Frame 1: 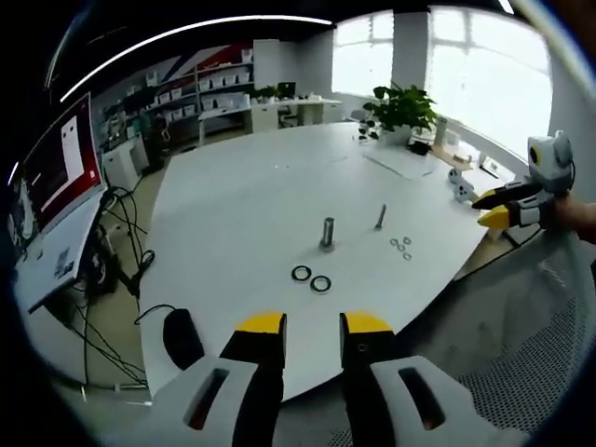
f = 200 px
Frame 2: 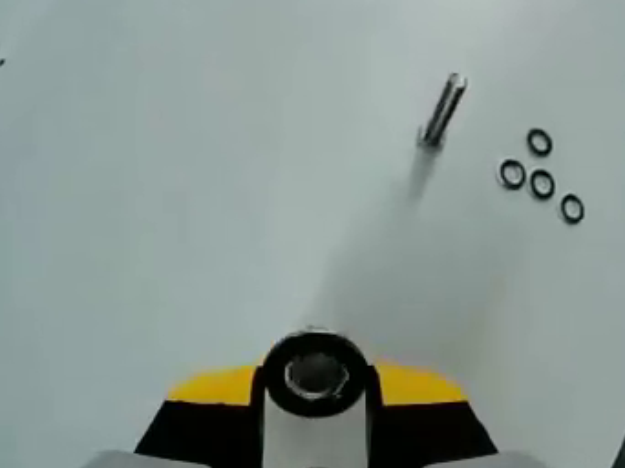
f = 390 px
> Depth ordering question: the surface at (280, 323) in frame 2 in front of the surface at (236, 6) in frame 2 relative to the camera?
Yes.
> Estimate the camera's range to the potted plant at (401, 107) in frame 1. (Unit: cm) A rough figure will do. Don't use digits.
Eighty centimetres.
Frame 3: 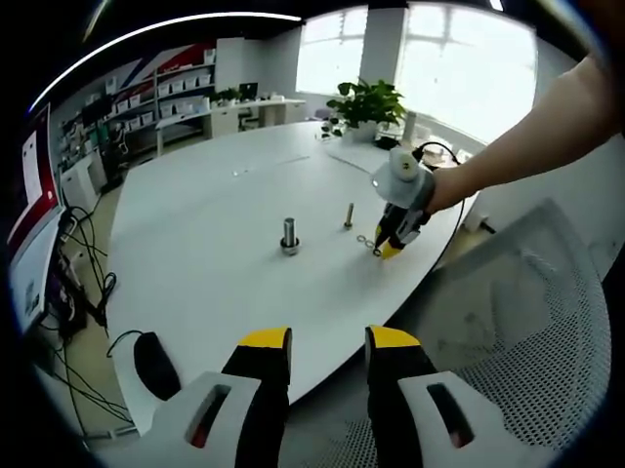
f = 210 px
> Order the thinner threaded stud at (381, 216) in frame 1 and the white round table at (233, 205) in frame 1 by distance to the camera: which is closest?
The thinner threaded stud.
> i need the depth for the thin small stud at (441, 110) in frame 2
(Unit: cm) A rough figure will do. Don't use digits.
Eighteen centimetres.
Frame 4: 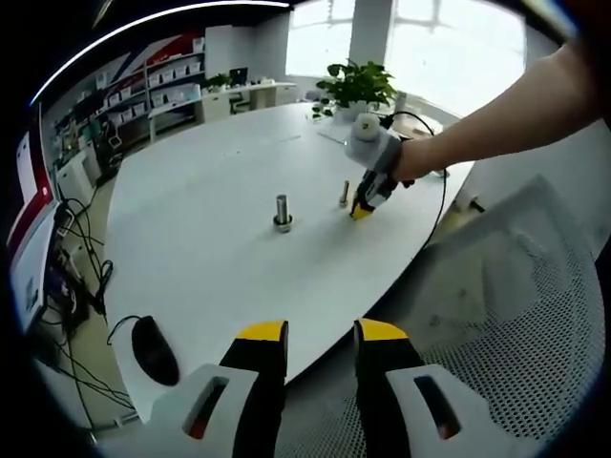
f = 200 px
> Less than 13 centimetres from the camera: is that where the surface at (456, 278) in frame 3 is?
No.
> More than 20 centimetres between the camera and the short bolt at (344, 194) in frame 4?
Yes.
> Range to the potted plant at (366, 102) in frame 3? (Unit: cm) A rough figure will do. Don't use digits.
Eighty-five centimetres.
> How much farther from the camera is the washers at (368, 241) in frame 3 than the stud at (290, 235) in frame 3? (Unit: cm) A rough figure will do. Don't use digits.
Seven centimetres.
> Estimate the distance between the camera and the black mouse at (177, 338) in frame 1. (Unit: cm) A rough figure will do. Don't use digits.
Twenty-one centimetres.
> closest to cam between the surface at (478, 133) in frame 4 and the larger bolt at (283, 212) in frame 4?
The surface at (478, 133) in frame 4.
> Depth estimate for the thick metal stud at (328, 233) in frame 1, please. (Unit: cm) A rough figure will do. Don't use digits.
Thirty-six centimetres.
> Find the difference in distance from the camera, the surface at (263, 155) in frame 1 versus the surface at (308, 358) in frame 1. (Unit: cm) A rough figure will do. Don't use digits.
Fifty-three centimetres.
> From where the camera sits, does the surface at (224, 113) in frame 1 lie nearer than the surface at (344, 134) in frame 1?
No.
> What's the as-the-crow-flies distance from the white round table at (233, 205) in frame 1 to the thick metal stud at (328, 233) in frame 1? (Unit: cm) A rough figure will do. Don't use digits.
Twenty-eight centimetres.
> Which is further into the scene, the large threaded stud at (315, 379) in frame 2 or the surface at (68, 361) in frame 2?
The surface at (68, 361) in frame 2.
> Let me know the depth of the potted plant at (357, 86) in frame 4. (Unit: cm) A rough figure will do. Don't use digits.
Seventy-nine centimetres.
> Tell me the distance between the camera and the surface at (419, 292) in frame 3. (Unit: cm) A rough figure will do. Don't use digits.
Thirty-six centimetres.
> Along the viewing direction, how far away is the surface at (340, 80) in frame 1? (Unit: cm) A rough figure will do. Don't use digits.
Three hundred twenty-nine centimetres.
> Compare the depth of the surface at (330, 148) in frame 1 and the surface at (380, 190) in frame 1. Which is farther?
The surface at (330, 148) in frame 1.
